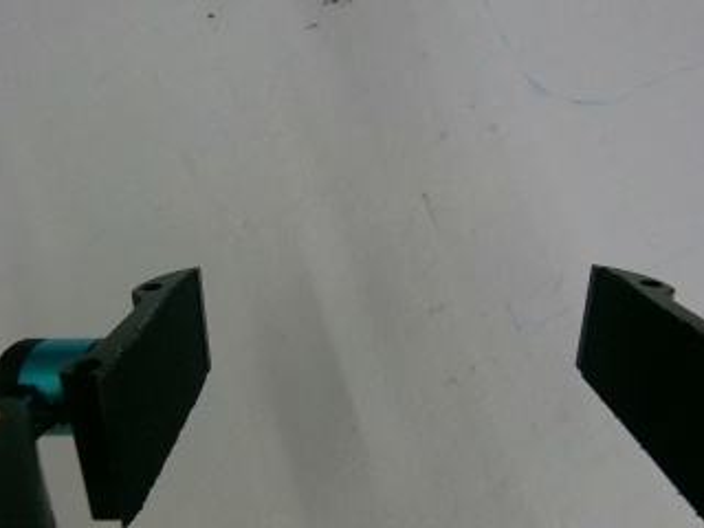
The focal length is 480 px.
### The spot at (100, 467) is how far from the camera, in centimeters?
That's 6.3 centimeters.

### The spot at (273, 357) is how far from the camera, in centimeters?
That's 17.5 centimeters.

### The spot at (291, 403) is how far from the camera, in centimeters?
That's 17.3 centimeters.

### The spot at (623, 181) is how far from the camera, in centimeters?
That's 20.4 centimeters.

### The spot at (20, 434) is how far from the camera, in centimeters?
That's 5.3 centimeters.

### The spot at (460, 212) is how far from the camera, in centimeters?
That's 19.3 centimeters.

